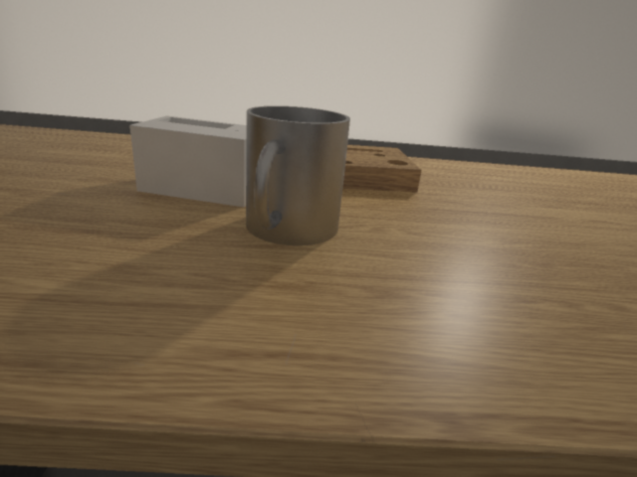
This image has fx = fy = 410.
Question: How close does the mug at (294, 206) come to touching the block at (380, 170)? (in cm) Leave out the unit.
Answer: 7.8

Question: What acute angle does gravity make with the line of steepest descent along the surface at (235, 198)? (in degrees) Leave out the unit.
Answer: 0

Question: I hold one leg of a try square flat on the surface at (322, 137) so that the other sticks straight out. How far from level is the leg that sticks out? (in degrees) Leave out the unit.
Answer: 0

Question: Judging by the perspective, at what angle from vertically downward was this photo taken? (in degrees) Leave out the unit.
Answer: 65

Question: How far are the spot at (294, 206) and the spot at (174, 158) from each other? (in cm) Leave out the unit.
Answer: 15.1

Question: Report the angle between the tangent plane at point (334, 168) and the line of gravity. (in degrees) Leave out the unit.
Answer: 0

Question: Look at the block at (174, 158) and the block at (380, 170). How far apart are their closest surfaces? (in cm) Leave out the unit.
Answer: 6.5

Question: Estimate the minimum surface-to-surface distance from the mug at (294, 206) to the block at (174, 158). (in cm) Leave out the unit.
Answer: 1.9

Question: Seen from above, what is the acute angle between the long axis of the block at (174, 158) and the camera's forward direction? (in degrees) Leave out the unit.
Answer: 81

